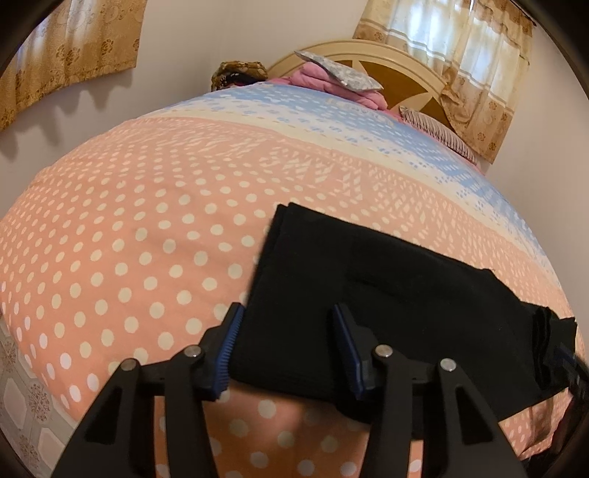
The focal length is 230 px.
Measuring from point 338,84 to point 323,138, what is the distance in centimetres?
95.0

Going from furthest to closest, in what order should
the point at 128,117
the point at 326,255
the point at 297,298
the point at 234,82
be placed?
the point at 234,82 → the point at 128,117 → the point at 326,255 → the point at 297,298

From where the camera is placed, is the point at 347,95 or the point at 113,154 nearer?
the point at 113,154

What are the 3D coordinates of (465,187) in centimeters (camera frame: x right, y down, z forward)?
(51.0, -18.7, 48.5)

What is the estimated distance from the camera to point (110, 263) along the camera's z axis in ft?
0.38

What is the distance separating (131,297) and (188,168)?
5.58 inches

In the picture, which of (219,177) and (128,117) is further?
(128,117)

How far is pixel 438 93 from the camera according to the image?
1.11 metres

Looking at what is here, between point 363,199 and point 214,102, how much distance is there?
43.5 cm

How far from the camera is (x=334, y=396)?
90 millimetres

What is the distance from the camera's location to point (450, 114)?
46.25 inches

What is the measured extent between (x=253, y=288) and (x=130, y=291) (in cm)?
7.5

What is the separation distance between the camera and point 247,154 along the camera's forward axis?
249 millimetres

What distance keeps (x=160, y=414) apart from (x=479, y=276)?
0.29 metres

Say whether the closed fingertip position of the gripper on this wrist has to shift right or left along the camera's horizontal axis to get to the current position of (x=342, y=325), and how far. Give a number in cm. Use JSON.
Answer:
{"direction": "right", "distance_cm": 2.5}

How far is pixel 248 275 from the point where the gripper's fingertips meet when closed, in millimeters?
33

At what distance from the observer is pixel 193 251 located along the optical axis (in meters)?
0.14

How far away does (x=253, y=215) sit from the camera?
173mm

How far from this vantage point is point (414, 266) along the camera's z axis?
0.16m

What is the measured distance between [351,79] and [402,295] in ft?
4.16

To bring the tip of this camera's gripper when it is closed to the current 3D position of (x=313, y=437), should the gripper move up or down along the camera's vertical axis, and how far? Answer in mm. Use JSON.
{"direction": "down", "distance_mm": 56}

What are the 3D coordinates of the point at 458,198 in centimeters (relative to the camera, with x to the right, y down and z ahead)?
(37.1, -11.8, 38.0)

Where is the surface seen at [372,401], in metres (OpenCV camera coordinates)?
(0.029, 0.051, 0.061)

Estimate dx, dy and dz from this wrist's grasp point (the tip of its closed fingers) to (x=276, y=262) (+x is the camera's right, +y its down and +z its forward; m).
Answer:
(-0.007, -0.029, 0.002)

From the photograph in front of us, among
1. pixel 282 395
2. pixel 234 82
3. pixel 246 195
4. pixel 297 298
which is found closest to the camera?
pixel 282 395

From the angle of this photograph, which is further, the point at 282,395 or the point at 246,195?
the point at 246,195

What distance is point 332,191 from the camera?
0.24m
